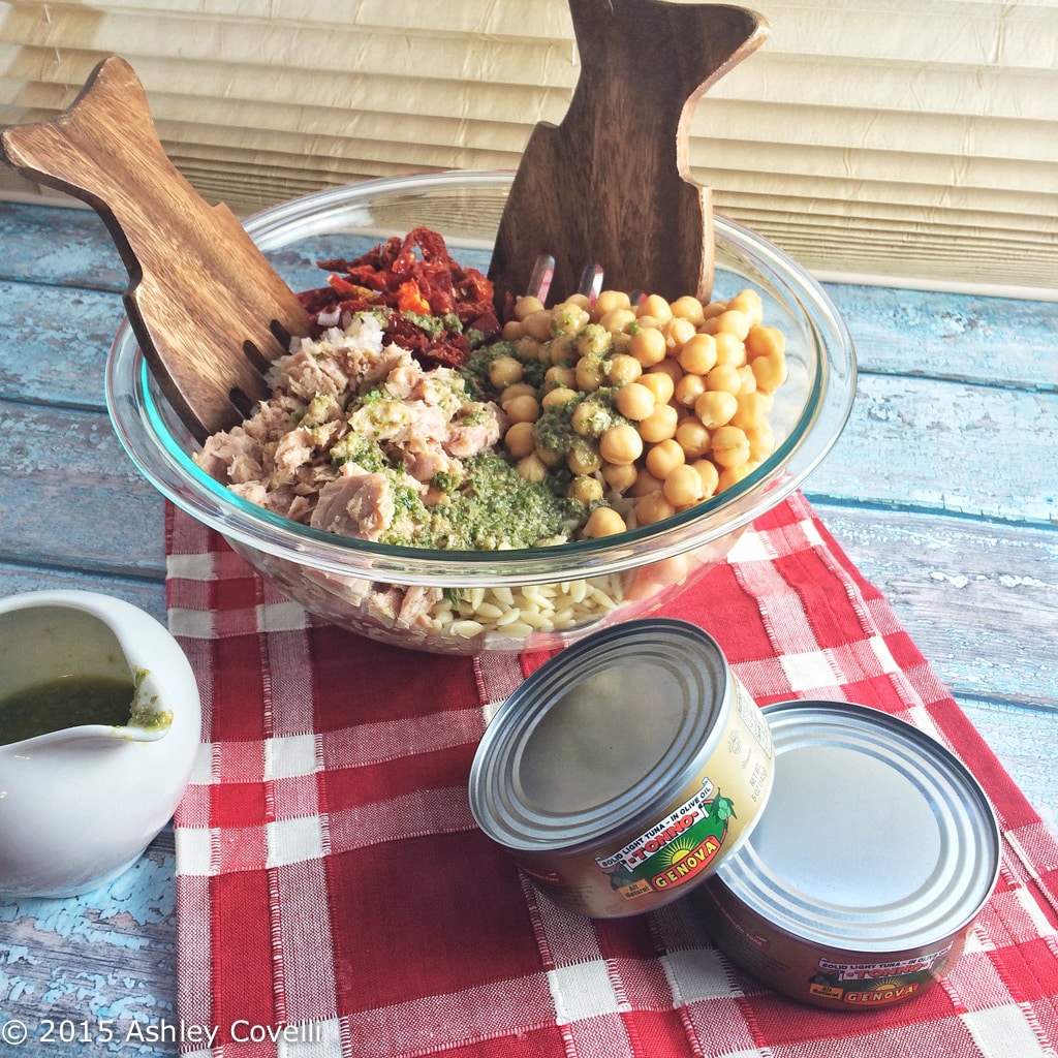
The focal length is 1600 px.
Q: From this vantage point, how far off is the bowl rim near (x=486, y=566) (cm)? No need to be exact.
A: Close to 49 cm.
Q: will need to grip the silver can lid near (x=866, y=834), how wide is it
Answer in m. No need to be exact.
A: Probably around 0.07 m.
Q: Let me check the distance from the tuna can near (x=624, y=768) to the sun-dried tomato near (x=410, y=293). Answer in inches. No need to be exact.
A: I get 8 in.
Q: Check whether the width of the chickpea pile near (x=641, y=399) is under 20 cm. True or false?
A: true
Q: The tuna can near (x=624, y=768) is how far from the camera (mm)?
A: The camera is 468 mm from the tuna can near (x=624, y=768).
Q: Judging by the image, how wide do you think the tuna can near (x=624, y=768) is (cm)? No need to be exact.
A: Probably around 8 cm.
